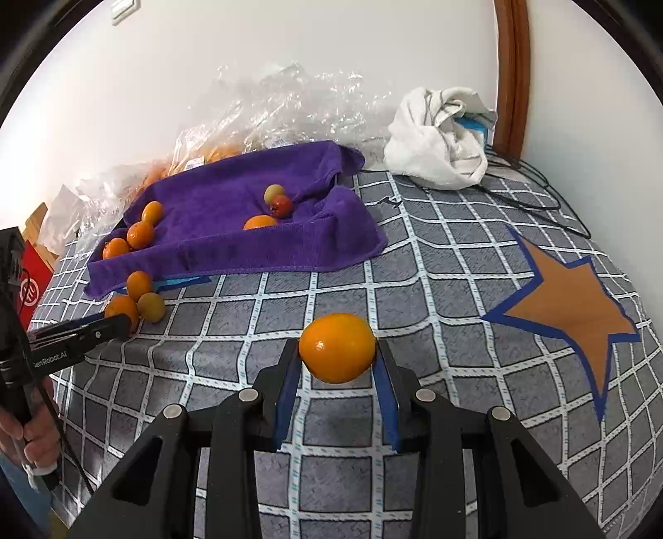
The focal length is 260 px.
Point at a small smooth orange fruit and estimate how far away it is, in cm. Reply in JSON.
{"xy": [337, 345], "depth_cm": 10.2}
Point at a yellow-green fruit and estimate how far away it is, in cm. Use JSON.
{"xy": [150, 304], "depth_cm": 17.9}
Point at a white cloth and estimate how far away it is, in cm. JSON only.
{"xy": [443, 154], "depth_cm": 23.7}
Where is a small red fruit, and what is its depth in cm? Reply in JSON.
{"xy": [281, 206], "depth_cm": 24.7}
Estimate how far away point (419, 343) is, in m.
0.147
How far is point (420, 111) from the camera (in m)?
0.254
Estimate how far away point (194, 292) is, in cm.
20.7
